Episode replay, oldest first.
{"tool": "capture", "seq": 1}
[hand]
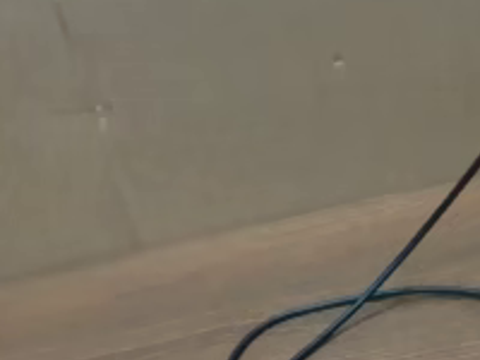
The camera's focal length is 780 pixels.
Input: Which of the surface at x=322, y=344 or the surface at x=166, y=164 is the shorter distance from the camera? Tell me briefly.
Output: Going with the surface at x=322, y=344.
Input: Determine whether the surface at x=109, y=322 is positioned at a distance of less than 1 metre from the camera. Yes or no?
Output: yes
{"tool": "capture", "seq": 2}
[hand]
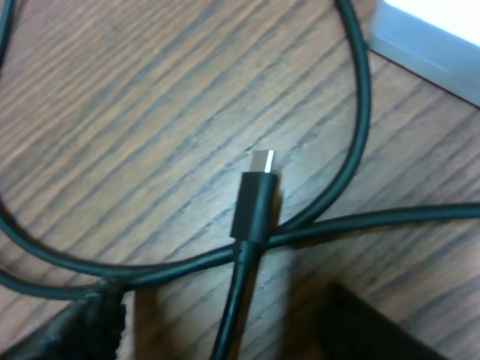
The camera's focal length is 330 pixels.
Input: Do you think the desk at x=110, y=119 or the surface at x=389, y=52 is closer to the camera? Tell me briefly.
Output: Closer: the surface at x=389, y=52
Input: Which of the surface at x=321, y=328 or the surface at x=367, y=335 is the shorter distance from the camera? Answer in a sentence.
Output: The surface at x=367, y=335 sits closer.
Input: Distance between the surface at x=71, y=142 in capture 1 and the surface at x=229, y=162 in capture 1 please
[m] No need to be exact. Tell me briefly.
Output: ~0.13 metres
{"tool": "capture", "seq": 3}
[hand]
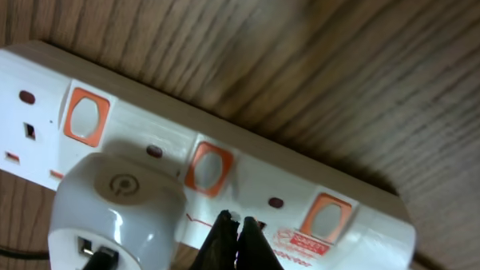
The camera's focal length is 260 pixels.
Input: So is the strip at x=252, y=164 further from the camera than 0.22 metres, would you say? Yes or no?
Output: no
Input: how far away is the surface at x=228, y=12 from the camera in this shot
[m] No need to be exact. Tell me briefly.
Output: Roughly 0.10 metres from the viewpoint.
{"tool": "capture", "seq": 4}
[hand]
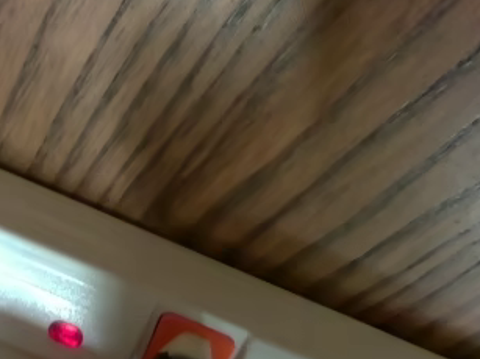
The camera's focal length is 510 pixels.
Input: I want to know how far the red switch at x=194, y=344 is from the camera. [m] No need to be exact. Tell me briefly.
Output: Roughly 0.09 metres from the viewpoint.
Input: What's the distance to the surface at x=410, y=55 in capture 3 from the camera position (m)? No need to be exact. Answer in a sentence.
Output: It's 0.09 metres away.
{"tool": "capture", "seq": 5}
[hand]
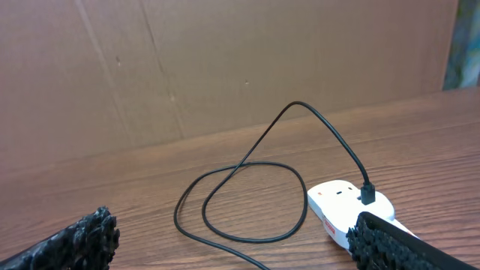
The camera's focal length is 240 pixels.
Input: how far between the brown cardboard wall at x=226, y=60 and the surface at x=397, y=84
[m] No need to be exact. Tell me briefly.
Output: About 0.42 metres apart.
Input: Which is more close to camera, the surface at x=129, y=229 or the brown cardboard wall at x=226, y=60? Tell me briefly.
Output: The surface at x=129, y=229, it seems.
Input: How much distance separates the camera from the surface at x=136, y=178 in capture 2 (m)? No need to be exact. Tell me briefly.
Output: Depth: 0.12 metres.
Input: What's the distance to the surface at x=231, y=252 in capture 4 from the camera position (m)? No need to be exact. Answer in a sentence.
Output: Its depth is about 0.11 metres.
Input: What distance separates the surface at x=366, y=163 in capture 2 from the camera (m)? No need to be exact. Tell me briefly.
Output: Approximately 0.11 metres.
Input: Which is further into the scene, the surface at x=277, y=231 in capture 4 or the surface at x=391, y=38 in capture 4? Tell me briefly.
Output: The surface at x=277, y=231 in capture 4, I'd say.
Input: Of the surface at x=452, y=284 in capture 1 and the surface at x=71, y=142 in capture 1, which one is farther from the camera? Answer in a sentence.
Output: My answer is the surface at x=71, y=142 in capture 1.
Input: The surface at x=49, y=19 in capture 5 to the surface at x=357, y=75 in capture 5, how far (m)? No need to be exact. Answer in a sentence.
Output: It comes to 0.72 metres.
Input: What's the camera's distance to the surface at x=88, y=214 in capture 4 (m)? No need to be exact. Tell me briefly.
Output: Roughly 0.10 metres from the viewpoint.
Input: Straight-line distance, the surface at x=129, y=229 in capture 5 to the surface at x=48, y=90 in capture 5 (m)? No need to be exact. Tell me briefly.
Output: About 0.47 metres, straight-line.
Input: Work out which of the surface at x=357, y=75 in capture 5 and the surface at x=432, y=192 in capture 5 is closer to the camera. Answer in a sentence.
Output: The surface at x=432, y=192 in capture 5 is the nearer one.
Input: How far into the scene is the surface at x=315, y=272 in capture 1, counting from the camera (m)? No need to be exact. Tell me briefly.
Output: Depth: 0.54 metres.
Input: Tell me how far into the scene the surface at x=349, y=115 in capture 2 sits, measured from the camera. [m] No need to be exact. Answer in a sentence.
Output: It's roughly 0.11 metres from the lens.
